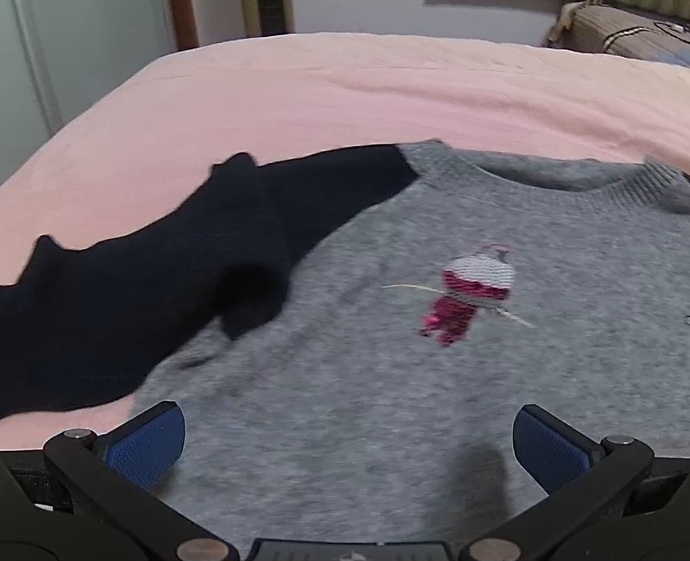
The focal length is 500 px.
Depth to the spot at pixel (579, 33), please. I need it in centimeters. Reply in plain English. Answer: The spot at pixel (579, 33) sits about 106.7cm away.
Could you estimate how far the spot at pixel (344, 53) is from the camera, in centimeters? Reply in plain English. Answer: Somewhere near 55.7cm.
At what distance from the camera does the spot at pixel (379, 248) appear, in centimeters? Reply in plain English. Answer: It's about 25.1cm away.
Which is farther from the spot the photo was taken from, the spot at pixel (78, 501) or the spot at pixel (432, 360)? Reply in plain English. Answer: It's the spot at pixel (432, 360).
